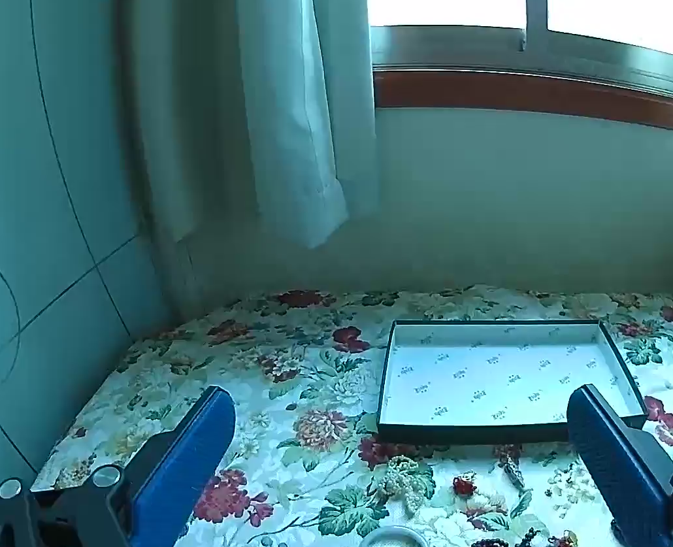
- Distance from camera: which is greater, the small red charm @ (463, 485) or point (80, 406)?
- point (80, 406)
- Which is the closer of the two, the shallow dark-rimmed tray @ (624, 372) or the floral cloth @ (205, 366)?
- the shallow dark-rimmed tray
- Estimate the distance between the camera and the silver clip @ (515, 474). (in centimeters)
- 36.0 cm
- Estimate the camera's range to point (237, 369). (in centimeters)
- 59.1 cm
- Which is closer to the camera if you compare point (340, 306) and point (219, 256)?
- point (340, 306)
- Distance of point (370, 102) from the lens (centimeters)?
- 62.7 cm
